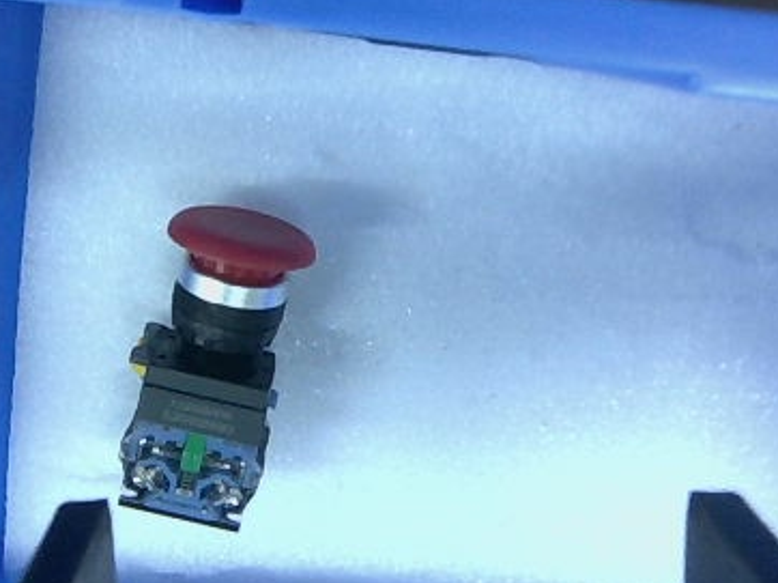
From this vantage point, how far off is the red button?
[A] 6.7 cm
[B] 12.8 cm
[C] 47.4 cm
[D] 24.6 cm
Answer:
[D]
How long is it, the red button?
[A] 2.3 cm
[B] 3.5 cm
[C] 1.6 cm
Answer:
[B]
